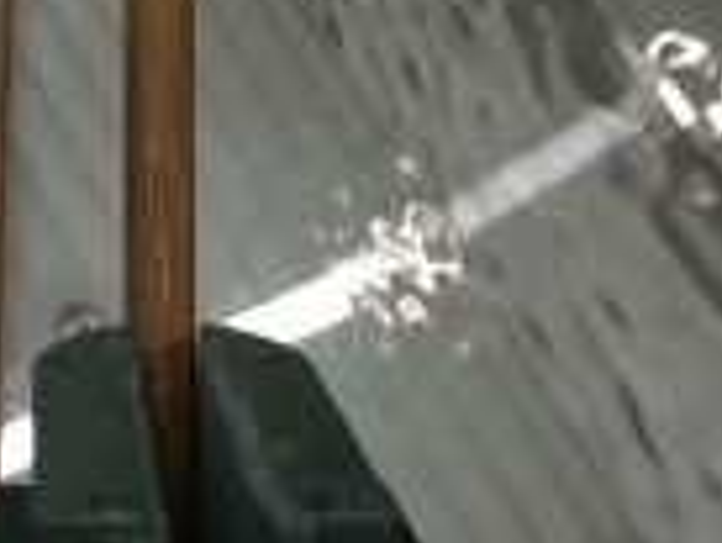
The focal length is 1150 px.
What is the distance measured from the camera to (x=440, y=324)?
0.230m

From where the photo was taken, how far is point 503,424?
22.6 centimetres

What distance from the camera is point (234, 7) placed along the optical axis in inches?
9.68

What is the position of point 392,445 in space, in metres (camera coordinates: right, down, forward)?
(0.005, 0.033, 0.220)

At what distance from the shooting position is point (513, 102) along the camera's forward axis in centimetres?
23.9

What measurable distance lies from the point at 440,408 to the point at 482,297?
2.4cm

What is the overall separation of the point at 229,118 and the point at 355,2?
0.035 meters

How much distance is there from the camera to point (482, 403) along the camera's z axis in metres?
0.227

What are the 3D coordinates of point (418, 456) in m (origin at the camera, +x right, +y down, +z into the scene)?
(0.010, 0.034, 0.220)

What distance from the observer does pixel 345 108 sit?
242mm

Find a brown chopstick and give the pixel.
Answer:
(160, 81)

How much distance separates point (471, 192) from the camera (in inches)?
9.45

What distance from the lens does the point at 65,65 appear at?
0.234 metres
